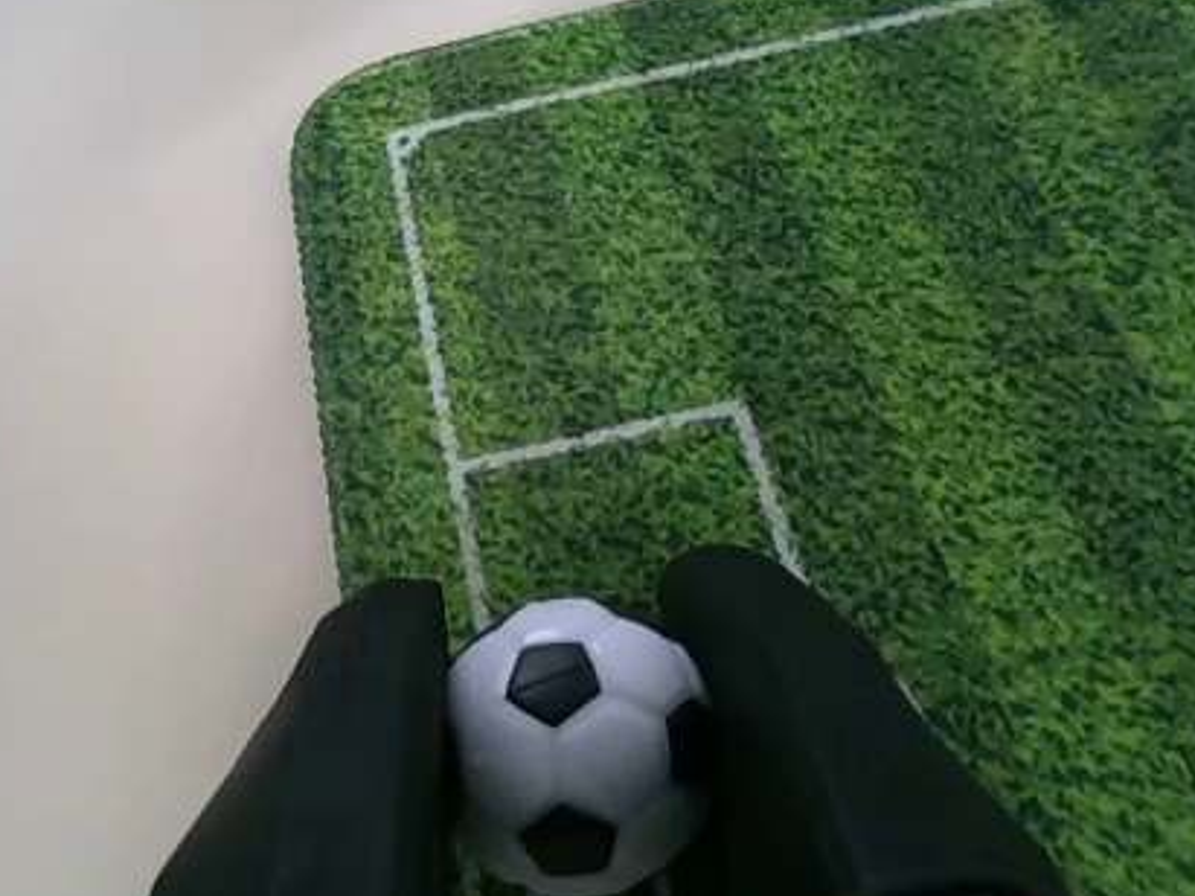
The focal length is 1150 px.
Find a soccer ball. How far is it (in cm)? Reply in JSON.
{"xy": [580, 728], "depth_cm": 7.8}
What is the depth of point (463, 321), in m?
0.117
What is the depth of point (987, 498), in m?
0.102
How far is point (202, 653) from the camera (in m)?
0.107
